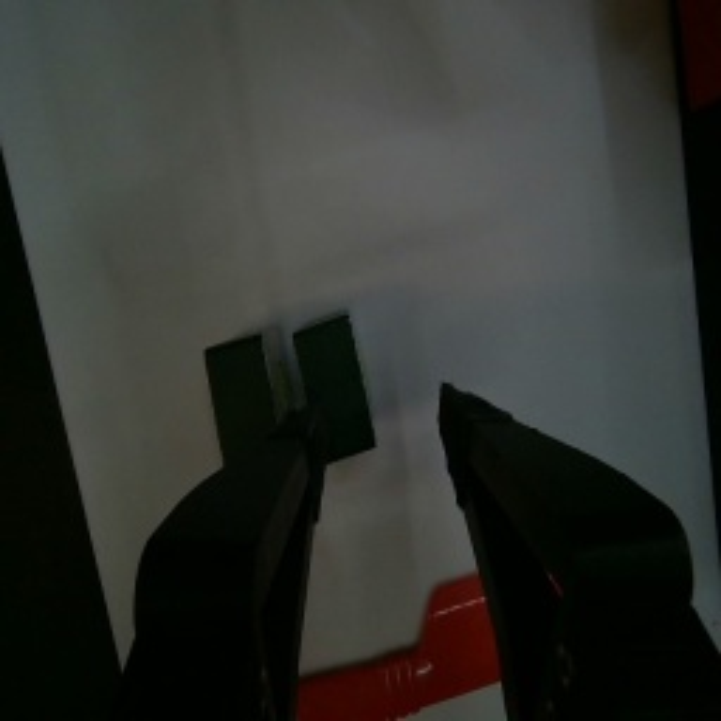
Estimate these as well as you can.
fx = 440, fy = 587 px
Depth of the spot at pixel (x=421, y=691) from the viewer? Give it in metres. 0.205
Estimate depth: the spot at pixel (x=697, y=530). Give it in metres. 0.203
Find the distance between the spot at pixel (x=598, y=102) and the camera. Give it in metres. 0.182
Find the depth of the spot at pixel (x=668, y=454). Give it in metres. 0.199
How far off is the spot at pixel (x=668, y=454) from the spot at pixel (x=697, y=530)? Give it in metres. 0.031
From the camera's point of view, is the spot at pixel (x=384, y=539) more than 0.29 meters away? No.
